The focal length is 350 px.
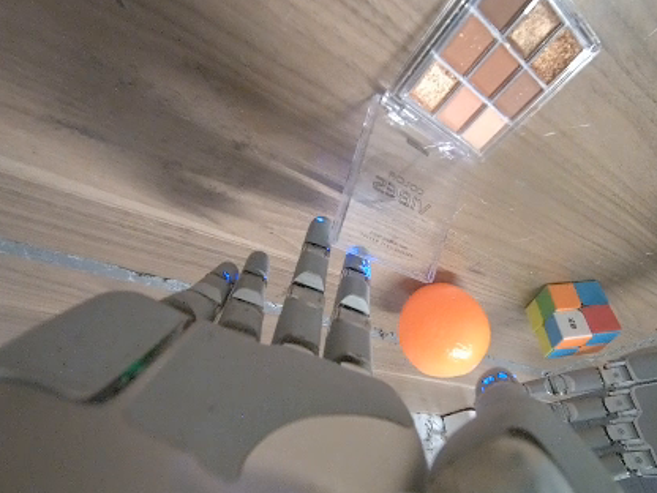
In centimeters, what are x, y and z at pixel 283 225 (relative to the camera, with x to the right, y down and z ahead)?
(-3.1, -1.3, 24.4)

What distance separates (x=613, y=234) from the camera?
0.282 meters

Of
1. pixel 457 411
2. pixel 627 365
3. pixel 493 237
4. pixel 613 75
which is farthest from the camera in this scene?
pixel 457 411

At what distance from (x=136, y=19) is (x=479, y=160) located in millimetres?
183

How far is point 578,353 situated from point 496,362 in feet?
0.617

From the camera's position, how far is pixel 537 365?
0.543 metres

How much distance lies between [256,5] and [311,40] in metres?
0.025

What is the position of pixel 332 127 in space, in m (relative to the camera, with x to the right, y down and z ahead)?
(0.002, -0.057, 0.187)

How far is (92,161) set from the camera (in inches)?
7.60

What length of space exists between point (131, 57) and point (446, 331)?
0.848ft

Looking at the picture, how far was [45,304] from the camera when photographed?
301mm

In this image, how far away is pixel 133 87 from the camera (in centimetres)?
16.4

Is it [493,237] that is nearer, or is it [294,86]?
[294,86]

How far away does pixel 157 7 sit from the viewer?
140 mm

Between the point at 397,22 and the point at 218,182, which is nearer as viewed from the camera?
the point at 397,22

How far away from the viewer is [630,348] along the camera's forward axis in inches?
19.92

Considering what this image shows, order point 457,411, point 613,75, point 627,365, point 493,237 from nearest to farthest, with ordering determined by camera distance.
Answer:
point 613,75 → point 493,237 → point 627,365 → point 457,411

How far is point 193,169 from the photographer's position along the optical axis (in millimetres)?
202

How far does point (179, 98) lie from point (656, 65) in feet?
0.754

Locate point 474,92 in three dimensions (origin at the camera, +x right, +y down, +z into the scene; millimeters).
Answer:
(72, -70, 178)

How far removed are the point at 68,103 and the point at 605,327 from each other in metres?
0.413

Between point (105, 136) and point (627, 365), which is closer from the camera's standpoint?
point (105, 136)

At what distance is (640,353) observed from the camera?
301 millimetres
